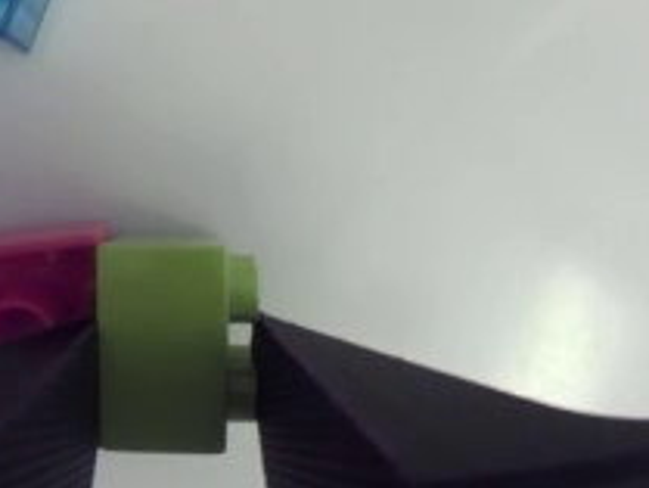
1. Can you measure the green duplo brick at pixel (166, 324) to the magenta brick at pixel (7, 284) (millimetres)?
27 millimetres
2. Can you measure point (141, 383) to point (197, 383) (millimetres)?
8 millimetres
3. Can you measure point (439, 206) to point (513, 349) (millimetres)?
36 millimetres
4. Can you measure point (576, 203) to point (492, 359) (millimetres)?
38 millimetres
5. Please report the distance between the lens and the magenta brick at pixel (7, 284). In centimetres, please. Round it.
10 centimetres
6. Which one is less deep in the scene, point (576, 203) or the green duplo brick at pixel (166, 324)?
The green duplo brick at pixel (166, 324)
